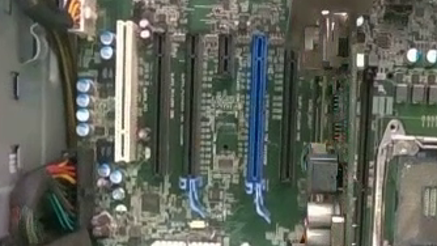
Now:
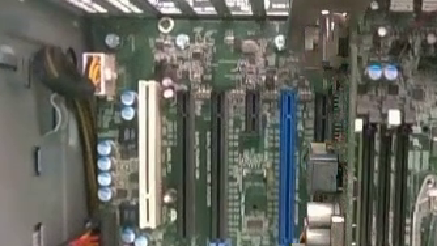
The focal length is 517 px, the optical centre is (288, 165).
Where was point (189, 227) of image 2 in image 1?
[162, 164]
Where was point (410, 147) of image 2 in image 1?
[375, 92]
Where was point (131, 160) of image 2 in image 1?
[109, 98]
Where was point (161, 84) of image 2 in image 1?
[138, 25]
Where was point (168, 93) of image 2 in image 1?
[144, 34]
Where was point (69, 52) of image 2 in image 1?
out of view
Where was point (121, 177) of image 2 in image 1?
[98, 115]
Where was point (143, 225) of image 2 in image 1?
[118, 159]
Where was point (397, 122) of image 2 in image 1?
[361, 65]
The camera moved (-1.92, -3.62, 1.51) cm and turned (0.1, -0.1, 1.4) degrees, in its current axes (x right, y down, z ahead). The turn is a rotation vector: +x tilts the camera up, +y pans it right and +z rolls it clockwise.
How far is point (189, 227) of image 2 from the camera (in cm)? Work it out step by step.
In image 1: (162, 164)
Lens distortion: small
Without the rotation = (162, 164) rotated by (-0.1, 0.1, -1.4) degrees = (163, 168)
Disparity in y = 168 − 227 = -59 px
Pixels from centre = 168 − 165 = 3 px
Depth = (focal length × move down − pixels from centre × move ahead) / disparity = (517 × (-3.62) − 3 × 1.51) / (-59) = (-1871.54 − 4.53) / (-59) = -1876.07 / (-59) = 31.8 cm
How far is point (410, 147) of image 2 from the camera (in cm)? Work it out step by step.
In image 1: (375, 92)
Lens distortion: small
Without the rotation = (375, 92) rotated by (-0.1, 0.1, -1.4) degrees = (374, 91)
Disparity in y = 91 − 147 = -56 px
Pixels from centre = 91 − 165 = -74 px
Depth = (focal length × move down − pixels from centre × move ahead) / disparity = (517 × (-3.62) − (-74) × 1.51) / (-56) = (-1871.54 − (-111.74)) / (-56) = -1759.8 / (-56) = 31.4 cm
